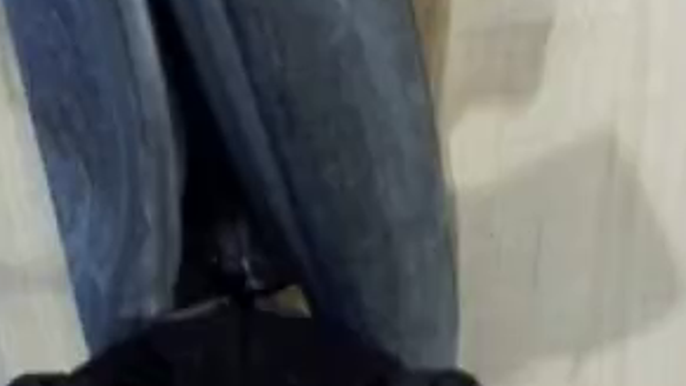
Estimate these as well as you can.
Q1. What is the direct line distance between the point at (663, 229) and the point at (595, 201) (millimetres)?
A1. Approximately 23 millimetres.

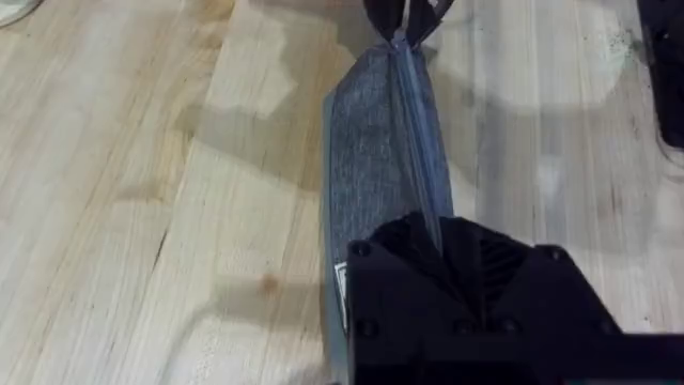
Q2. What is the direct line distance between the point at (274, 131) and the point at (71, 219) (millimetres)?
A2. Approximately 166 millimetres.

